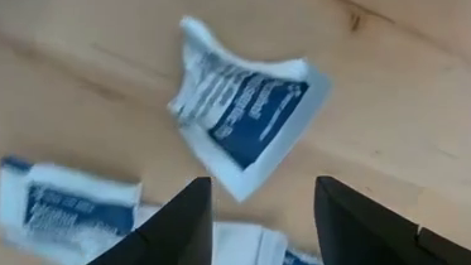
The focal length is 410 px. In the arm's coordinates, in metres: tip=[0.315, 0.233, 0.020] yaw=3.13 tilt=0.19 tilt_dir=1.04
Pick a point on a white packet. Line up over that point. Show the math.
White packet: at (245, 105)
Spot straight below the gripper: (275, 150)
Gap right in the image ≈ -0.009 m
Gap up in the image ≈ 0.016 m
Image right, in the arm's axes = (cos(yaw), sin(yaw)) = (cos(3.13), sin(3.13)) = (-1.000, 0.012)
Image up, in the arm's axes = (-sin(yaw), cos(yaw)) = (-0.012, -1.000)
Move = gap right * image right + gap up * image up = -0.009 * (-1.000, 0.012) + 0.016 * (-0.012, -1.000) = (0.009, -0.016) m
New position = tip + move = (0.315, 0.233) + (0.009, -0.016) = (0.324, 0.217) m
Length of the move = sqrt(0.009^2 + (-0.016)^2) = 0.018 m
Lined up already (within 0.02 m)? 0.018 < 0.02, so yes
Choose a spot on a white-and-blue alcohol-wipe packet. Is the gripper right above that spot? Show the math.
White-and-blue alcohol-wipe packet: at (63, 208)
Spot straight below the gripper: (275, 150)
Gap right in the image ≈ -0.071 m
Gap up in the image ≈ -0.024 m
Image right, in the arm's axes = (cos(yaw), sin(yaw)) = (cos(3.13), sin(3.13)) = (-1.000, 0.012)
Image up, in the arm's axes = (-sin(yaw), cos(yaw)) = (-0.012, -1.000)
Move = gap right * image right + gap up * image up = -0.071 * (-1.000, 0.012) + (-0.024) * (-0.012, -1.000) = (0.071, 0.023) m
New position = tip + move = (0.315, 0.233) + (0.071, 0.023) = (0.386, 0.256) m
Length of the move = sqrt(0.071^2 + 0.023^2) = 0.075 m
Lined up (within 0.02 m)? 0.075 >= 0.02, so no
